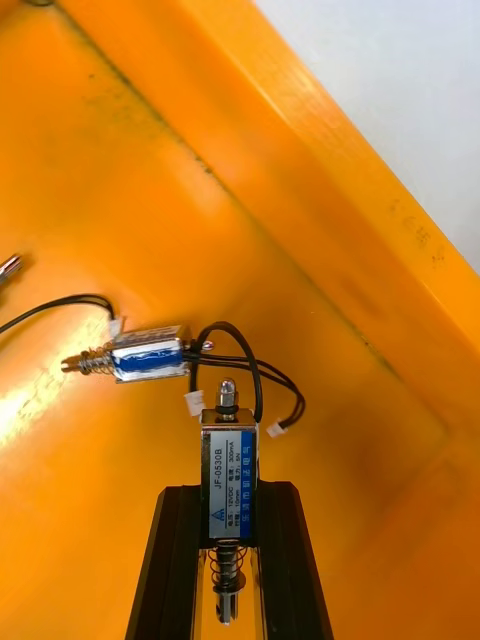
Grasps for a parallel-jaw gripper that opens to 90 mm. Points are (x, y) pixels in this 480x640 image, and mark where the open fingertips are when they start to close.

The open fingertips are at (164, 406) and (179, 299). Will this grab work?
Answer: Yes

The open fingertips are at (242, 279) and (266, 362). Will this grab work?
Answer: No

